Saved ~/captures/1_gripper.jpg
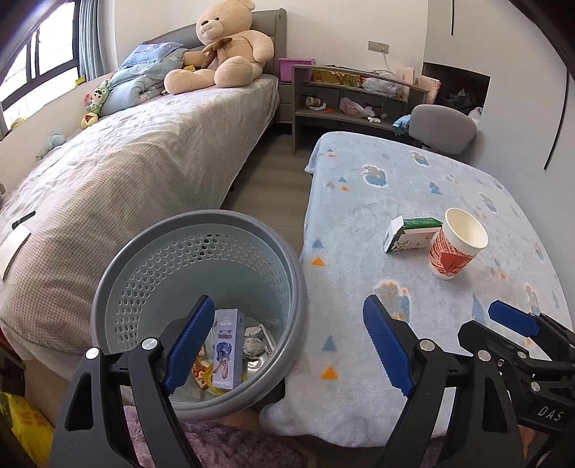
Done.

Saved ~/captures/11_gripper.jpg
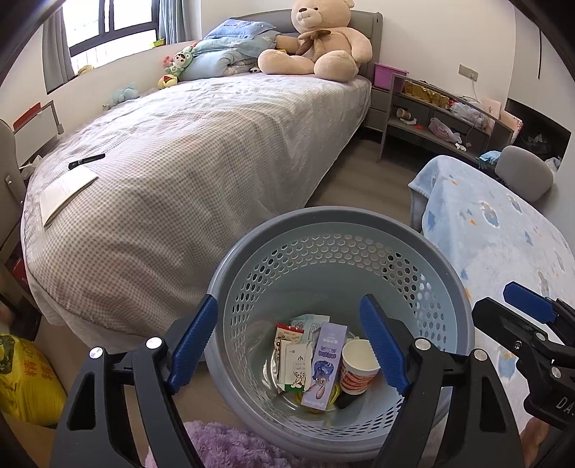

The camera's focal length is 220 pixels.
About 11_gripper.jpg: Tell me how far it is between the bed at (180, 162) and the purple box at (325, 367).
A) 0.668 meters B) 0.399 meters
B
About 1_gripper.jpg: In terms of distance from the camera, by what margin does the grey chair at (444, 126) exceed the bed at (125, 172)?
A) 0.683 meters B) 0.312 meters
B
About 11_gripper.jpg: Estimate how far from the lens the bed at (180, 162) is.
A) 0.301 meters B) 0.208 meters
A
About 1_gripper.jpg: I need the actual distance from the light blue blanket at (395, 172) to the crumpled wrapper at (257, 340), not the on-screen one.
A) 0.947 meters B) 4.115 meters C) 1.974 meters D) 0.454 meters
D
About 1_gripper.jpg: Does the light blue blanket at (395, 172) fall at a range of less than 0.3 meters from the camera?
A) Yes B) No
B
